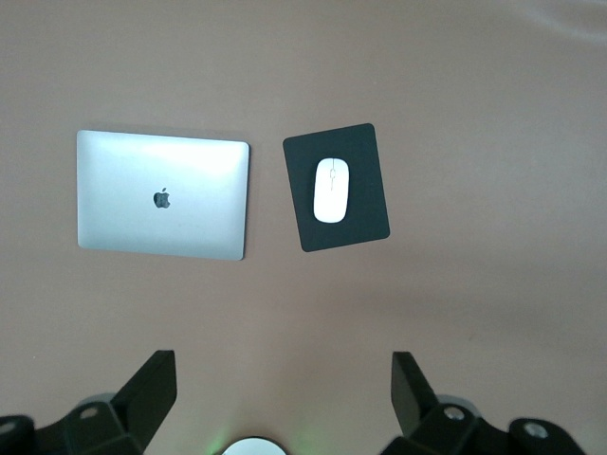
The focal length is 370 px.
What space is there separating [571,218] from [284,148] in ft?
1.78

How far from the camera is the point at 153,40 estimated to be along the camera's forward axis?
0.63 meters

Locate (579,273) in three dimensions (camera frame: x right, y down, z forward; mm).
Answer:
(512, 79, 684)

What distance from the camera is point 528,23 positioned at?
2.056 ft

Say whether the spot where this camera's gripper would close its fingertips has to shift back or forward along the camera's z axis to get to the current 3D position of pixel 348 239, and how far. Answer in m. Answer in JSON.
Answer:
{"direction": "forward", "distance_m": 0.510}

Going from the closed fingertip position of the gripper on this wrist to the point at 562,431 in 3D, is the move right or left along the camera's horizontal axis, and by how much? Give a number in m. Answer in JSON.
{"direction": "right", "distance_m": 0.078}

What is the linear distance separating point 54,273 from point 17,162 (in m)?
0.21

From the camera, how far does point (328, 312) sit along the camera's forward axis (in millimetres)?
693

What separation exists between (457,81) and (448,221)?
247 mm

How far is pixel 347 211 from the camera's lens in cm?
66.8

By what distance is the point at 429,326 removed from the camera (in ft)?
2.29

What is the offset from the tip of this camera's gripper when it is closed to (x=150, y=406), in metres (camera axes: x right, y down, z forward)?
(-0.044, -0.002, -0.038)

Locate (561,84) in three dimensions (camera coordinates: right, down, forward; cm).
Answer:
(44.7, -25.8, 64.0)

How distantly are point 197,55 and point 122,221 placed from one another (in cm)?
32.2

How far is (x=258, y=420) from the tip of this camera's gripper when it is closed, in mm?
644

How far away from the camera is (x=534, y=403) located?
2.358 ft

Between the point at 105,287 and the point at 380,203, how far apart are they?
535 millimetres

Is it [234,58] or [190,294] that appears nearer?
[234,58]

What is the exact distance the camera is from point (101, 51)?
63.0 cm

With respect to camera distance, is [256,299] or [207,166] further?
[256,299]

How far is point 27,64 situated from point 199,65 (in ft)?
0.98

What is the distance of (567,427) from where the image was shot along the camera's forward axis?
0.72 m

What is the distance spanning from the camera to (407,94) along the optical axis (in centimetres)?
64.1

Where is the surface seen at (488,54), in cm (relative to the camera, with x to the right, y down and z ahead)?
(31.7, -30.8, 63.3)
